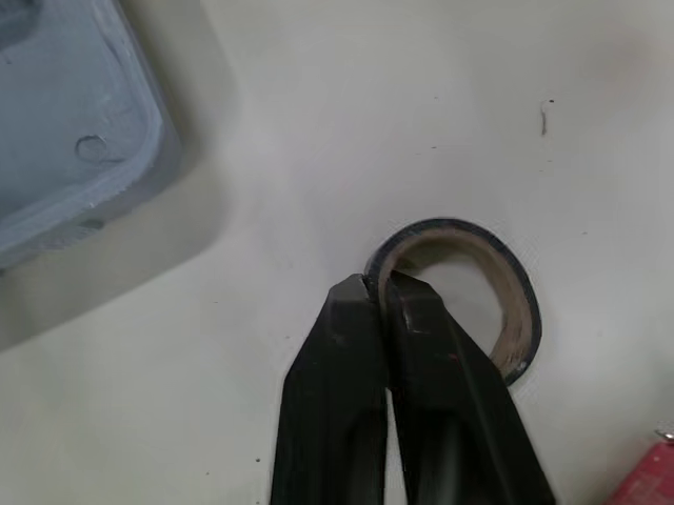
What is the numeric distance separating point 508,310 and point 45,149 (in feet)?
0.384

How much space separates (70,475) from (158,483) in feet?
0.067

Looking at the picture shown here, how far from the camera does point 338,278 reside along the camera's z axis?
0.101 meters

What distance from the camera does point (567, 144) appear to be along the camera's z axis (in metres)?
0.107

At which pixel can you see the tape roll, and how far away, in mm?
(521,315), 98 mm

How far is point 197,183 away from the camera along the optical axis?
0.100m

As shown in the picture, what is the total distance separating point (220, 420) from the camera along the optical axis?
9.8 centimetres

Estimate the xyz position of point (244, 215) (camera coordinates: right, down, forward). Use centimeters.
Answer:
(-2.3, -1.0, 10.2)

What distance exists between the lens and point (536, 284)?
4.01 inches

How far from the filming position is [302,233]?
10.2 cm

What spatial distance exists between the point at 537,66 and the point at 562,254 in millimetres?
50

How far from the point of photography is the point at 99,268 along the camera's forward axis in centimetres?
9.8

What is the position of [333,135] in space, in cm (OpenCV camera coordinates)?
(-0.1, -3.0, 10.5)

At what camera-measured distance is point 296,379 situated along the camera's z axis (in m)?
0.065

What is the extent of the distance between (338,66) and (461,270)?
6.1cm
